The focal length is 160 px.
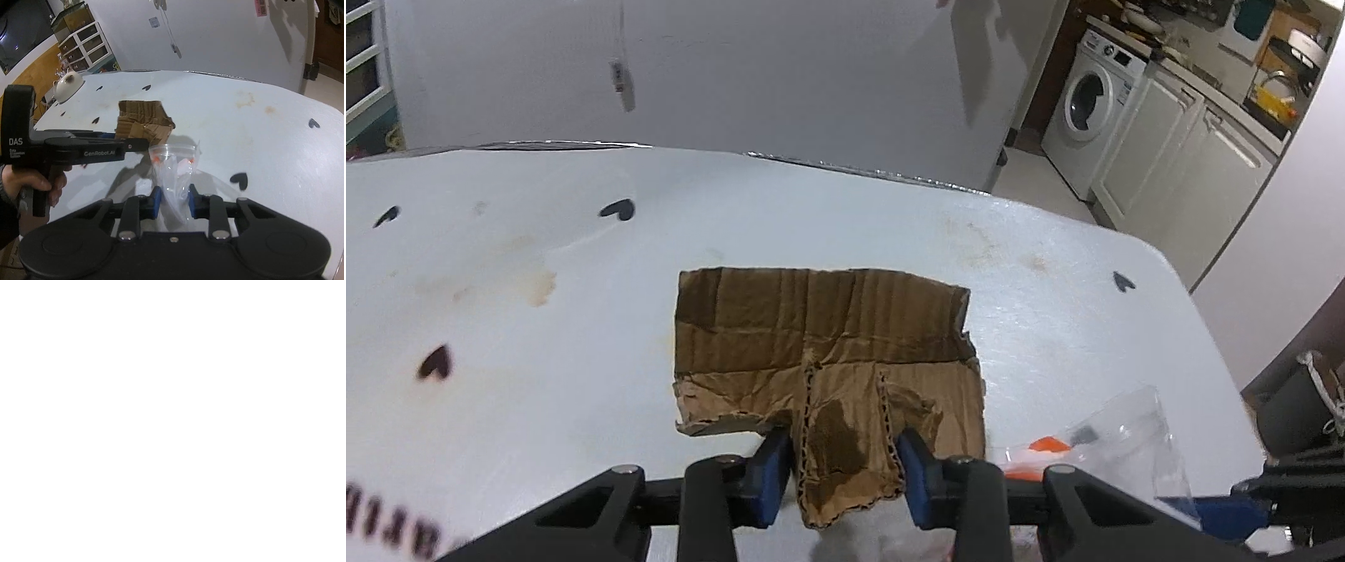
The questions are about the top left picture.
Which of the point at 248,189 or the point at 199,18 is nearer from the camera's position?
the point at 248,189

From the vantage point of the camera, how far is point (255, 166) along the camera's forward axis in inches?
8.34

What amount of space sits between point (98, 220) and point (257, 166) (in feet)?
0.702

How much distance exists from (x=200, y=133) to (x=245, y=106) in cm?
11.1

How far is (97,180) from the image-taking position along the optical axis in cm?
27.9

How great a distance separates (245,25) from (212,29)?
14.0cm

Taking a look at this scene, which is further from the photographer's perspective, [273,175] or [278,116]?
[278,116]

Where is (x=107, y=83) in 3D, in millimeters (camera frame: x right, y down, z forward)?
(-265, -260, 549)

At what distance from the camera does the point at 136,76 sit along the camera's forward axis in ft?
1.625

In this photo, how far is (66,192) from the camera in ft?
0.935

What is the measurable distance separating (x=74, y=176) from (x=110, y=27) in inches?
37.13

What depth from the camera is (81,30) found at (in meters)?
0.661

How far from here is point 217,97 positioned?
31.9cm

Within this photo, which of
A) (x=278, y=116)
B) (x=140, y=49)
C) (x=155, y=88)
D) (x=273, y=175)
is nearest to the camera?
(x=273, y=175)

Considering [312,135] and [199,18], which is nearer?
[312,135]

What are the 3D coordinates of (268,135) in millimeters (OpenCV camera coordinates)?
(154, -24, 234)

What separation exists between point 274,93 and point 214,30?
16.42 inches

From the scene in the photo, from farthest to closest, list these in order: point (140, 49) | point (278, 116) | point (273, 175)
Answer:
point (140, 49)
point (278, 116)
point (273, 175)

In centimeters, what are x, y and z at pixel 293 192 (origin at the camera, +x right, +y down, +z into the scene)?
(16.2, 5.9, 17.0)

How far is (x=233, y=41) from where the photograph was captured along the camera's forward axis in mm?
493

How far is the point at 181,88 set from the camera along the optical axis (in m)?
0.374

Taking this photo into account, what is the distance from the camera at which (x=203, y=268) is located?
0.128ft

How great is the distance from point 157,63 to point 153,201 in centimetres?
89.9
